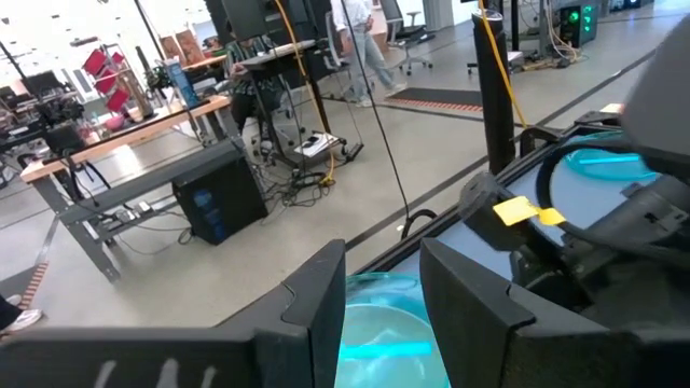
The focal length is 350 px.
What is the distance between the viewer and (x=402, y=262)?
0.511m

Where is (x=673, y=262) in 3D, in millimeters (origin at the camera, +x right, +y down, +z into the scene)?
(145, 29, 154)

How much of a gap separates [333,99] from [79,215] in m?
3.132

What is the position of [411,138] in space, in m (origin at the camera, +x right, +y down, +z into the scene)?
(0.563, -0.522, 3.108)

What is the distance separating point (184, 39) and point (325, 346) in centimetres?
418.6

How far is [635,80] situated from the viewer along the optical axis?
3116mm

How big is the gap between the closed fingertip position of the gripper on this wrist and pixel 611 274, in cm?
14.0

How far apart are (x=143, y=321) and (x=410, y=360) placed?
1.983 m

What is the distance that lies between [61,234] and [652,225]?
3.996m

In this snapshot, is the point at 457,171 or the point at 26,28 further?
the point at 26,28

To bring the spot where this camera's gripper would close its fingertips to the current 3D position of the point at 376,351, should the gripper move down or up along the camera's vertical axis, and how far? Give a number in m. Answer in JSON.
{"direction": "down", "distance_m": 0.129}

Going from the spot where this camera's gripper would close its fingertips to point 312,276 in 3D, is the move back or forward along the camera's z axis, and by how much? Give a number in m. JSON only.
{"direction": "back", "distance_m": 0.032}

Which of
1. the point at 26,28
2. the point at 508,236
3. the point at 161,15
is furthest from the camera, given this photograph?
the point at 161,15

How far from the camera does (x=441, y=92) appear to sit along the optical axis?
13.246 feet

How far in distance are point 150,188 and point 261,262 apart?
886 mm

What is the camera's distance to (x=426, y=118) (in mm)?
3477

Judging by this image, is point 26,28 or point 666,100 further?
point 26,28

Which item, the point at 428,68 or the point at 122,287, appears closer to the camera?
the point at 122,287

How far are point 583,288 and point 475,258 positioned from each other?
0.308 metres

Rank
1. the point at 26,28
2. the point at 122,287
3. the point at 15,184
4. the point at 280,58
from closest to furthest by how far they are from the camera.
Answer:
the point at 122,287 < the point at 280,58 < the point at 26,28 < the point at 15,184

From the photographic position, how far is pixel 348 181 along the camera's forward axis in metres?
2.684

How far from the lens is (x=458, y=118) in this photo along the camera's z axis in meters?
3.282

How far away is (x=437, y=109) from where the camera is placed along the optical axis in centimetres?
361.4

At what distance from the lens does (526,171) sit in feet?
2.097

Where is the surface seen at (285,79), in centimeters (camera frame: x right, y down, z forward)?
(-50.3, -94.5, 279.2)

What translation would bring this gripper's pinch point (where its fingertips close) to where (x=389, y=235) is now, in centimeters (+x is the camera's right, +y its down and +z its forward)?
(22.7, 19.9, 188.1)

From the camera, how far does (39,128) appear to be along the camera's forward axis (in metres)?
2.047
